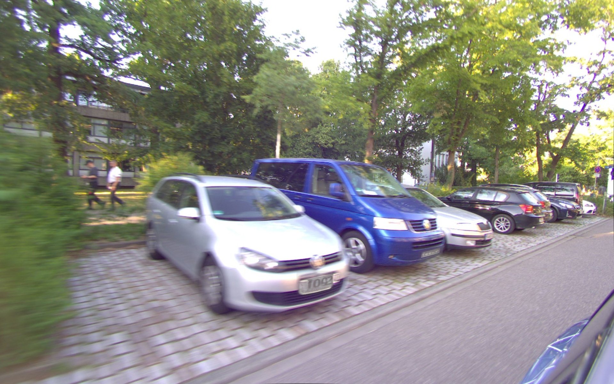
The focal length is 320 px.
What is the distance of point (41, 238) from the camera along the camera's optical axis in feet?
12.5

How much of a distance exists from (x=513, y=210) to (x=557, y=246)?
184cm

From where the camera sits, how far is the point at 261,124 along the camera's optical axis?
663 inches

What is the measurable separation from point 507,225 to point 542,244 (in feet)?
5.90

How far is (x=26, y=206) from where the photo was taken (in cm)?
475

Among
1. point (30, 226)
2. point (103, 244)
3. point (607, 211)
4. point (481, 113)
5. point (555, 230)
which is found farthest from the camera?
point (607, 211)

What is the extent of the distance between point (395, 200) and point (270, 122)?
1259 centimetres

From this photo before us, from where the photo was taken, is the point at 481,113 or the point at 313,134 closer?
the point at 481,113

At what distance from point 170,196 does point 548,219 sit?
13.1 meters

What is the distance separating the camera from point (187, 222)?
421 centimetres

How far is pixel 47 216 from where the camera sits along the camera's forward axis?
5056 mm

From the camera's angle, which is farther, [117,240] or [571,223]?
[571,223]

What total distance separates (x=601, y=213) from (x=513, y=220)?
13.1 meters

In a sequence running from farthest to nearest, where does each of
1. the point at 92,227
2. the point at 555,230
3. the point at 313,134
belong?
the point at 313,134 → the point at 555,230 → the point at 92,227

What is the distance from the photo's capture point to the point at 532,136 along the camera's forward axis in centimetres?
1955

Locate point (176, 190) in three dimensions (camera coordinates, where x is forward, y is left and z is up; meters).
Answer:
(5.04, 2.00, -0.03)

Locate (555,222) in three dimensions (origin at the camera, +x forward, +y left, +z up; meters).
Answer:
(13.10, -10.44, -1.37)

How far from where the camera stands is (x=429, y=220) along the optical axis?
207 inches

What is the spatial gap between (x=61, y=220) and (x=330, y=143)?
31448 mm

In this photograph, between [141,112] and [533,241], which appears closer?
[533,241]

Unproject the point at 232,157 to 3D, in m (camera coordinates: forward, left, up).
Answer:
(16.25, 3.63, 1.53)

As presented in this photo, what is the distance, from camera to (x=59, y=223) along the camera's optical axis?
5.18 m

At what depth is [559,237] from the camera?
9.51 metres
